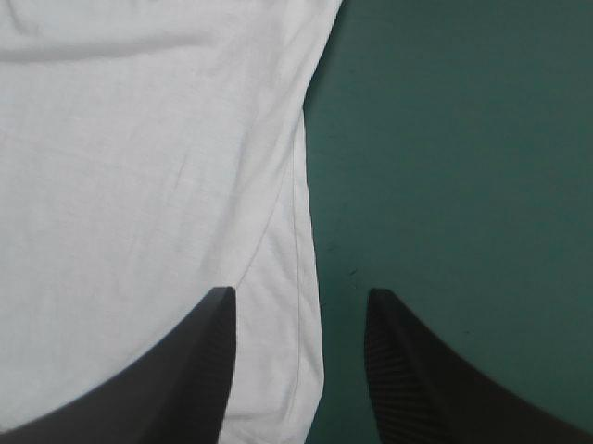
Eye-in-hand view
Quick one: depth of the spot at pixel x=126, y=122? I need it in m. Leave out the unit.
0.341
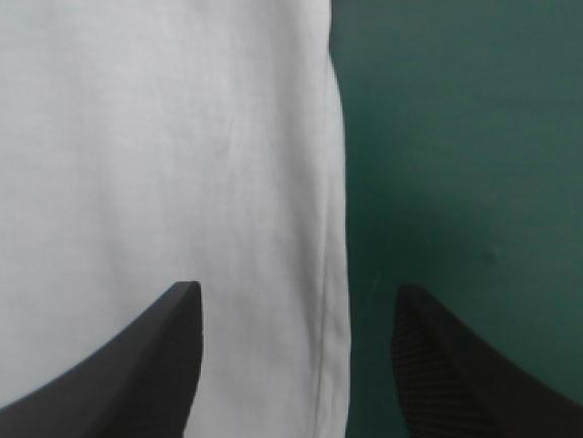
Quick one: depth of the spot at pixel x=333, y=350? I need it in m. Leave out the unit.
0.163
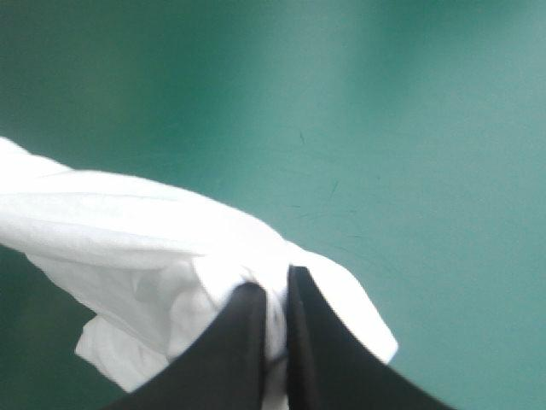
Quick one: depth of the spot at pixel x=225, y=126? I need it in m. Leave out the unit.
0.373
